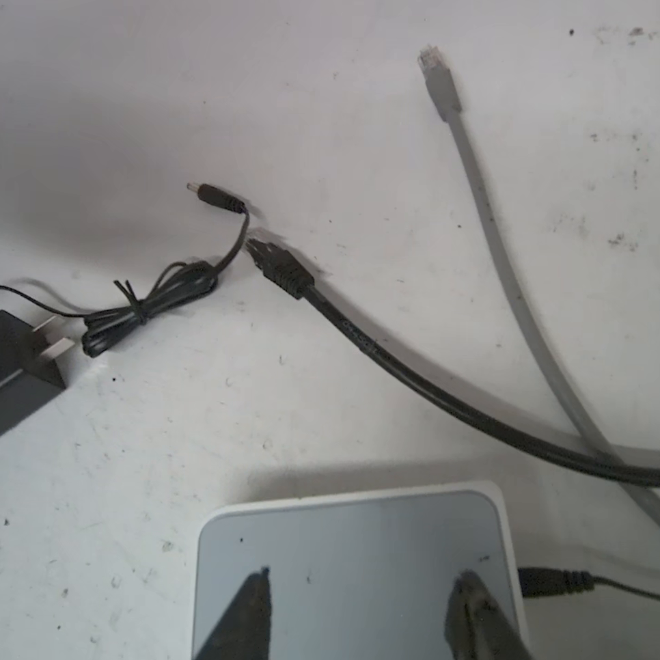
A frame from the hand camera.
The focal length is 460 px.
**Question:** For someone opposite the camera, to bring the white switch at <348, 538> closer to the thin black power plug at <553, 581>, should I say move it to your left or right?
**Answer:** Left.

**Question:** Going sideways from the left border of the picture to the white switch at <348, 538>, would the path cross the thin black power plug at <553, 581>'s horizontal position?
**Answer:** No.

